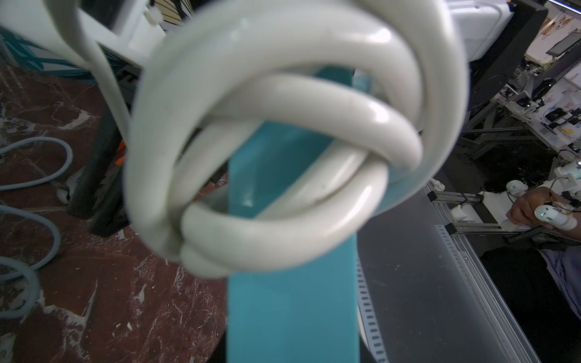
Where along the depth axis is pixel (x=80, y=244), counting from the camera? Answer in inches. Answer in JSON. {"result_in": 12.9}
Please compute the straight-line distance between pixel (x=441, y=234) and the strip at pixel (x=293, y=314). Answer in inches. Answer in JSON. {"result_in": 30.6}
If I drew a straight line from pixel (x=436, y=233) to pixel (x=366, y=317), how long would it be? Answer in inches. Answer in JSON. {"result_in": 15.7}
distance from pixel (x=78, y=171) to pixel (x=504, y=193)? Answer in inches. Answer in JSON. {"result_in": 51.9}
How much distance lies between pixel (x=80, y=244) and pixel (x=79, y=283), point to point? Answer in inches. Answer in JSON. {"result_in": 2.3}
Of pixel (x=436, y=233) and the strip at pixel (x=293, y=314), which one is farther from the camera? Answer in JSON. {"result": "pixel (x=436, y=233)"}
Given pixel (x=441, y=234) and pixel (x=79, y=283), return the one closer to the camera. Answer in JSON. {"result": "pixel (x=79, y=283)"}
